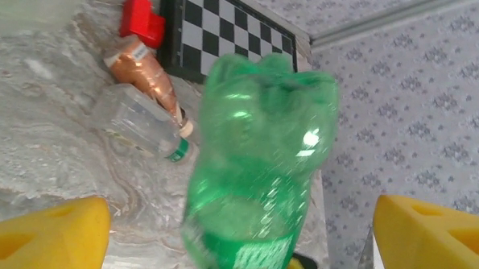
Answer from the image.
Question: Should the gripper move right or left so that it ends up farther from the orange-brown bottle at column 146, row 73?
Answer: right

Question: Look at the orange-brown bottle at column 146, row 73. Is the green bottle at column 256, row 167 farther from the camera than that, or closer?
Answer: closer

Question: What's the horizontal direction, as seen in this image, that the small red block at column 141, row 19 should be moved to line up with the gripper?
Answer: right

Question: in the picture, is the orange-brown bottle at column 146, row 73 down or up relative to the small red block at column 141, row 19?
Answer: down

